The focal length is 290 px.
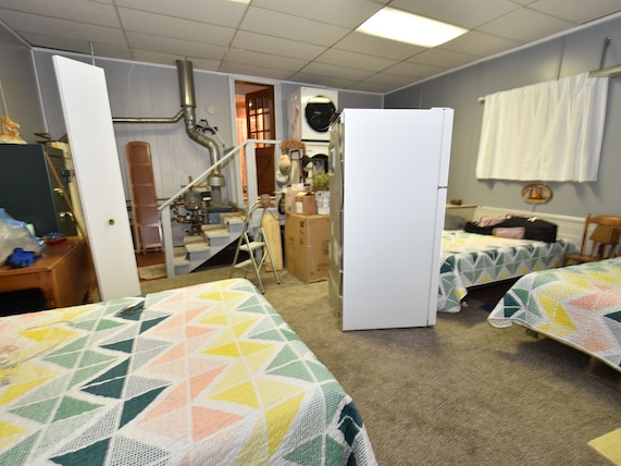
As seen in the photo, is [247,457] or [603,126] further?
[603,126]

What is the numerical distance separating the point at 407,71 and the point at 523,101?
177 centimetres

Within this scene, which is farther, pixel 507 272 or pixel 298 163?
pixel 298 163

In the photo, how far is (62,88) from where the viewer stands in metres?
1.85

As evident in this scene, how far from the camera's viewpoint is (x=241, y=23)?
309 centimetres

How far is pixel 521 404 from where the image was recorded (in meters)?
1.61

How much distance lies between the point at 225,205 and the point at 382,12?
3349mm

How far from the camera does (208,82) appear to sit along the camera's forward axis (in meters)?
4.71

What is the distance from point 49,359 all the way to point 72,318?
294 mm

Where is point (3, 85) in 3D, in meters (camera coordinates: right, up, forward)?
(-3.16, 1.52, 3.12)

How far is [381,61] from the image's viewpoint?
161 inches

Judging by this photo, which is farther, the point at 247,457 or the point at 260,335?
the point at 260,335

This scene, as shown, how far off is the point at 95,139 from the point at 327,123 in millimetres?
3666

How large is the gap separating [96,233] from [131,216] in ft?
10.1

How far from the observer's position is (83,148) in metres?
1.97

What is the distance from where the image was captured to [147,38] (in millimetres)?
3524

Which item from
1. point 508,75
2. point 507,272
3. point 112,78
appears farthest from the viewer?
point 112,78

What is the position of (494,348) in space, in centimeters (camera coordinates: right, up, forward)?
(136, -86, 213)

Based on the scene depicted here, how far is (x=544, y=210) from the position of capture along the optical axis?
11.3 ft

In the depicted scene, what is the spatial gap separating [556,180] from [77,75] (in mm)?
4458

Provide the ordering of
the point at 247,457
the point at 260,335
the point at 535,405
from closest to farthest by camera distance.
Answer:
the point at 247,457, the point at 260,335, the point at 535,405

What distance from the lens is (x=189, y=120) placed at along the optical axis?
458 centimetres

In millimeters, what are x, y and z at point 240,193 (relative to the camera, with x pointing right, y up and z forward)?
(-1081, 621, 4604)
